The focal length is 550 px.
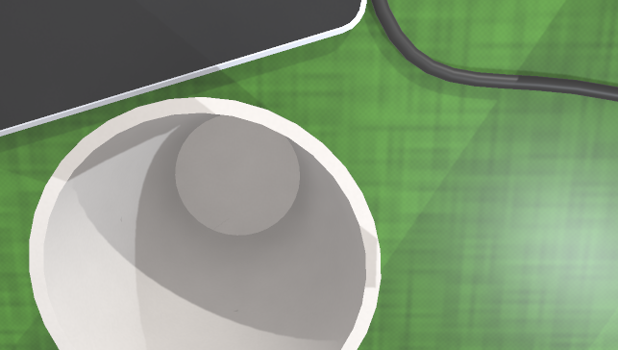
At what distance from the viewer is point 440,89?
0.197 m

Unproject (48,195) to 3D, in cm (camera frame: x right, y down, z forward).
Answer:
(-5.2, 0.4, 10.7)

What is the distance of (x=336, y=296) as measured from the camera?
0.429 ft

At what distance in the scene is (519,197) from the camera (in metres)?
0.207

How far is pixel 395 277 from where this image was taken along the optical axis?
0.212 metres

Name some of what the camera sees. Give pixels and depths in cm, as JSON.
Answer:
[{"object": "cup", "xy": [205, 259], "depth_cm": 18.0}, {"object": "phone", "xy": [97, 23], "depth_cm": 17.8}]

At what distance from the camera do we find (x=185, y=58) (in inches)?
7.16

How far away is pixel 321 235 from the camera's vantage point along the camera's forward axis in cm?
15.6

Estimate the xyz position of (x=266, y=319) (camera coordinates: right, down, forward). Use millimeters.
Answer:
(-11, 39, 149)

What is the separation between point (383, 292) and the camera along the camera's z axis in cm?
21.3

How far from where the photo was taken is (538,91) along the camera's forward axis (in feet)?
0.651
